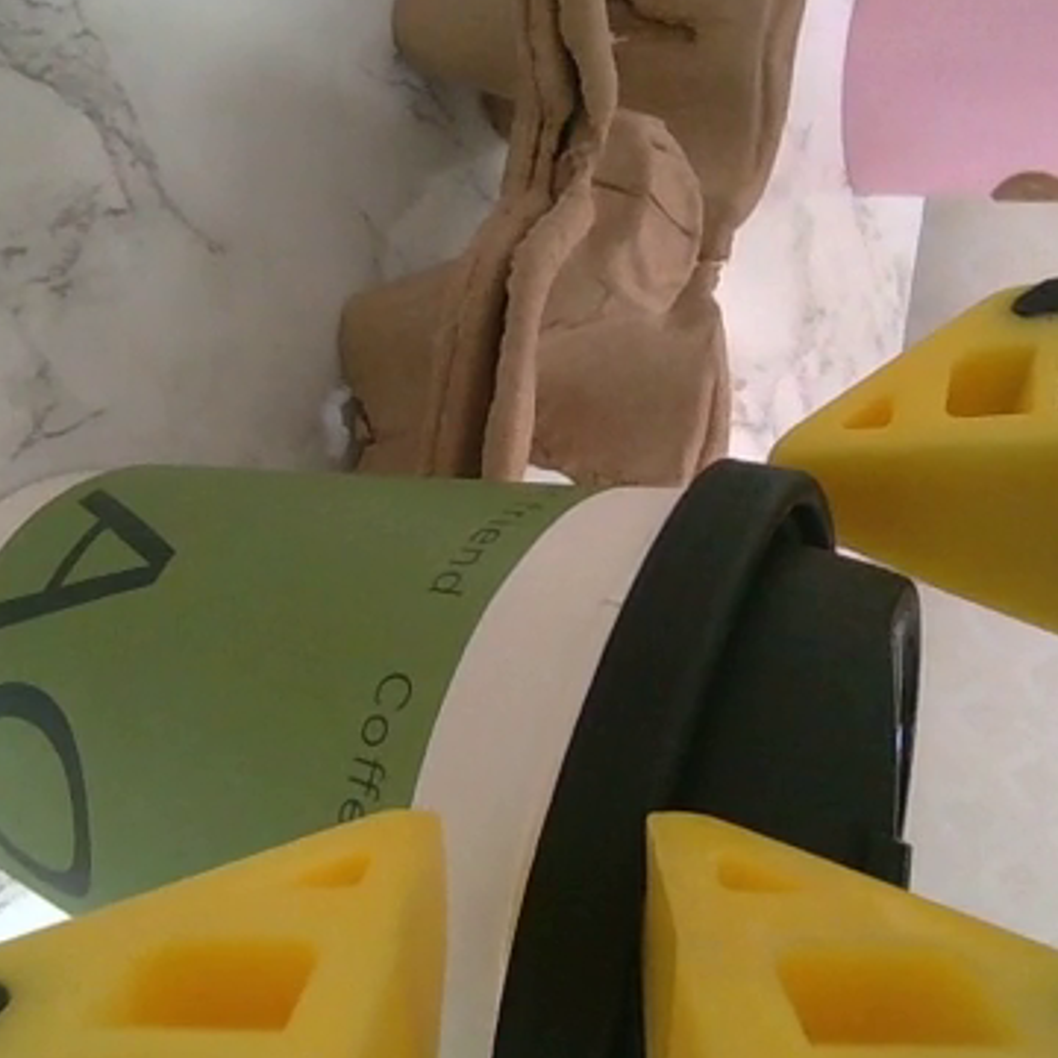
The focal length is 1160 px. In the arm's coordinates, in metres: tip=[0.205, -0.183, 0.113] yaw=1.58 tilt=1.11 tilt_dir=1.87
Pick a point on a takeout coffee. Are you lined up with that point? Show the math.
Takeout coffee: at (245, 665)
Spot straight below the gripper: (542, 870)
Gap right in the picture ~ 0.011 m (measured in the arm's xy plane; from this camera angle, the point appears left of the landing spot)
Gap up in the picture ~ 0.007 m
Picture right, in the arm's axes = (cos(yaw), sin(yaw)) = (cos(1.58), sin(1.58)) = (-0.009, 1.000)
Picture up, in the arm's axes = (-sin(yaw), cos(yaw)) = (-1.000, -0.009)
Move = gap right * picture right + gap up * picture up = 0.011 * (-0.009, 1.000) + 0.007 * (-1.000, -0.009) = (-0.007, 0.011) m
New position = tip + move = (0.205, -0.183) + (-0.007, 0.011) = (0.198, -0.172) m
Length of the move = sqrt((-0.007)**2 + 0.011**2) = 0.013 m
Lined up (within 0.02 m)? 0.013 < 0.02, so yes
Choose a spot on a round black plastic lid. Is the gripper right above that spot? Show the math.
Round black plastic lid: at (756, 697)
Spot straight below the gripper: (542, 870)
Gap right in the picture ~ 0.016 m
Gap up in the picture ~ 0.012 m
Picture right, in the arm's axes = (cos(yaw), sin(yaw)) = (cos(1.58), sin(1.58)) = (-0.009, 1.000)
Picture up, in the arm's axes = (-sin(yaw), cos(yaw)) = (-1.000, -0.009)
Move = gap right * picture right + gap up * picture up = 0.016 * (-0.009, 1.000) + 0.012 * (-1.000, -0.009) = (-0.012, 0.016) m
New position = tip + move = (0.205, -0.183) + (-0.012, 0.016) = (0.193, -0.167) m
Length of the move = sqrt((-0.012)**2 + 0.016**2) = 0.02000 m
Lined up (within 0.02 m)? 0.02000 >= 0.02, so no
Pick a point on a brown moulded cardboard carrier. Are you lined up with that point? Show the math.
Brown moulded cardboard carrier: at (580, 198)
Spot straight below the gripper: (542, 870)
Gap right in the picture ~ 0.114 m
Gap up in the picture ~ 0.055 m
Picture right, in the arm's axes = (cos(yaw), sin(yaw)) = (cos(1.58), sin(1.58)) = (-0.009, 1.000)
Picture up, in the arm's axes = (-sin(yaw), cos(yaw)) = (-1.000, -0.009)
Move = gap right * picture right + gap up * picture up = 0.114 * (-0.009, 1.000) + 0.055 * (-1.000, -0.009) = (-0.056, 0.114) m
New position = tip + move = (0.205, -0.183) + (-0.056, 0.114) = (0.149, -0.069) m
Length of the move = sqrt((-0.056)**2 + 0.114**2) = 0.127 m
Lined up (within 0.02 m)? 0.127 >= 0.02, so no
